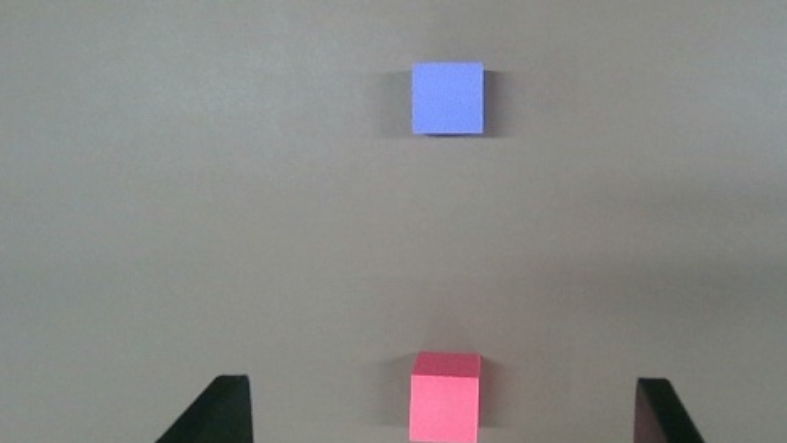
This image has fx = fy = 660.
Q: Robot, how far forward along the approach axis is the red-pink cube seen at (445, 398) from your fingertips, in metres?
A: Roughly 0.403 metres.
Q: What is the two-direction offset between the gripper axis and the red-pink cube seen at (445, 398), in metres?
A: 0.024 metres left, then 0.178 metres down.
